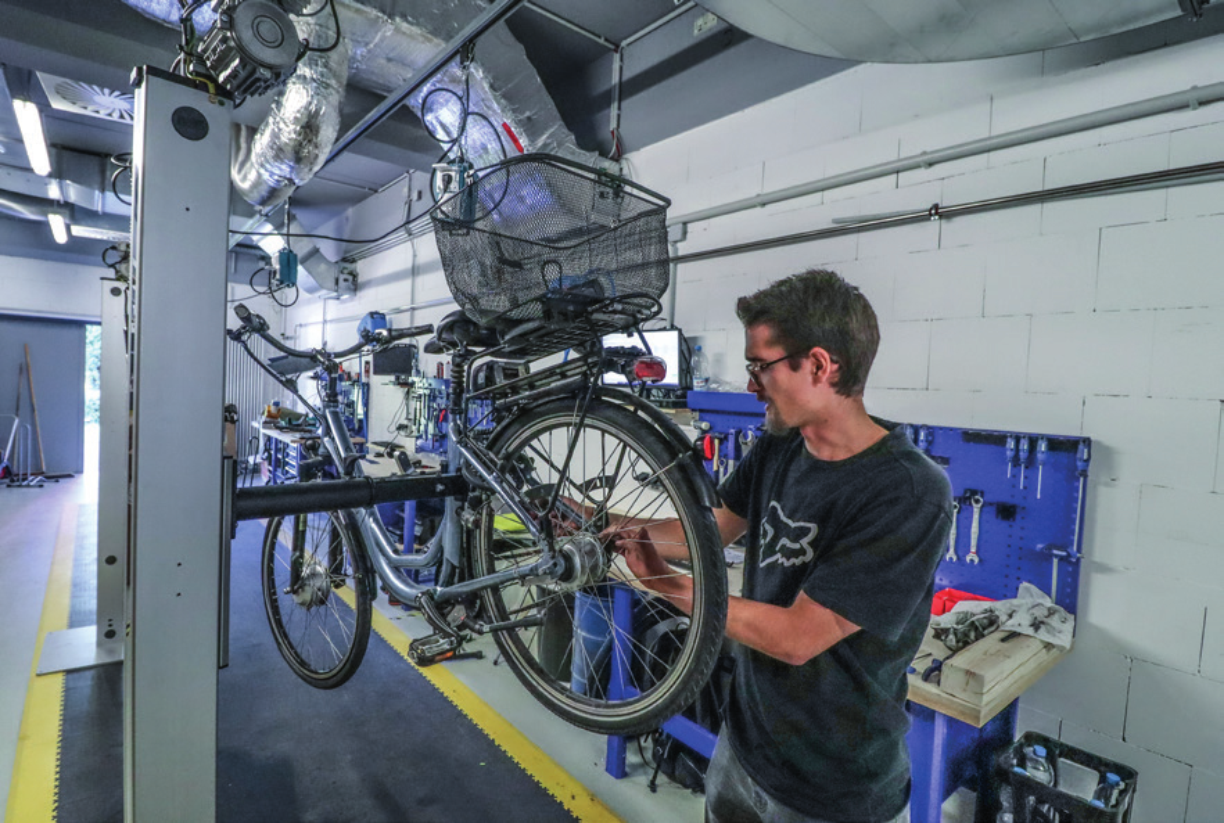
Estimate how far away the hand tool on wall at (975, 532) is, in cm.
204.3
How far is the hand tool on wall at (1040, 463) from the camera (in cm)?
189.8
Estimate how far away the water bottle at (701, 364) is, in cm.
306.4
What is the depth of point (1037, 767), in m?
1.66
